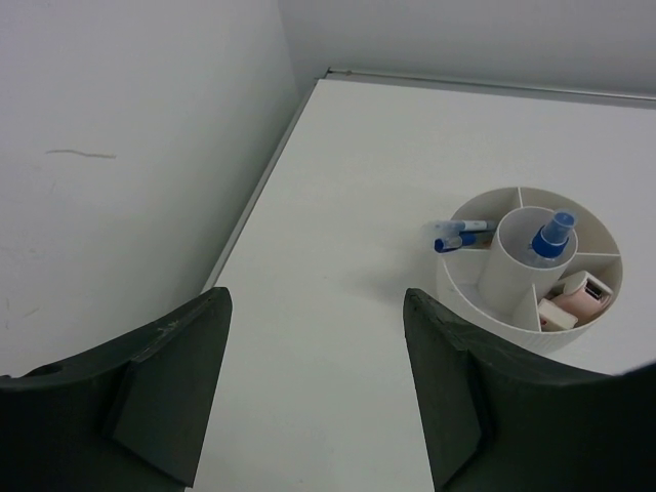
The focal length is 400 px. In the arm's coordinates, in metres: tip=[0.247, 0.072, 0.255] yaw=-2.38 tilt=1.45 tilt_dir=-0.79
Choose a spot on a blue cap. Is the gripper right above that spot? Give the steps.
Blue cap: pixel (549, 241)
Spot straight below the gripper: (365, 419)
Gap right in the picture ~ 0.156 m
Gap up in the picture ~ 0.104 m
Picture right, in the arm's axes = (cos(yaw), sin(yaw)) = (cos(-2.38), sin(-2.38)) = (-0.724, -0.690)
Picture up, in the arm's axes = (-sin(yaw), cos(yaw)) = (0.690, -0.724)
Move = gap right * picture right + gap up * picture up = 0.156 * (-0.724, -0.690) + 0.104 * (0.690, -0.724) = (-0.041, -0.183) m
Goal = tip + move = (0.247, 0.072) + (-0.041, -0.183) = (0.206, -0.111) m
Length of the move = sqrt((-0.041)**2 + (-0.183)**2) = 0.188 m
Lined up (within 0.02 m)? 0.188 >= 0.02, so no
